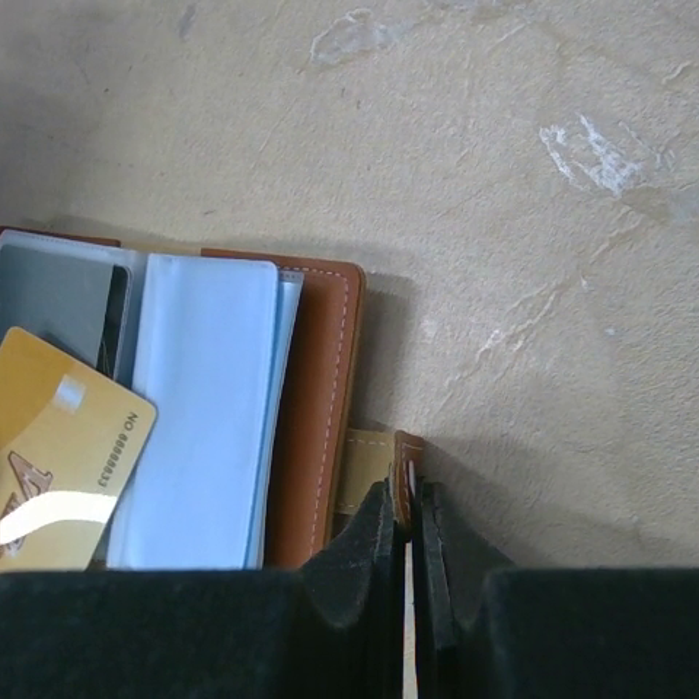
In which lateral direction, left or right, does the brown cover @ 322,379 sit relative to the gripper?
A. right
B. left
B. left
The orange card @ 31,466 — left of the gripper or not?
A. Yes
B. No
A. Yes
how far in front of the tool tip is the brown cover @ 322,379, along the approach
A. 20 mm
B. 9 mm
A. 20 mm
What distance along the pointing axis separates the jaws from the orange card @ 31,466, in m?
0.021 m
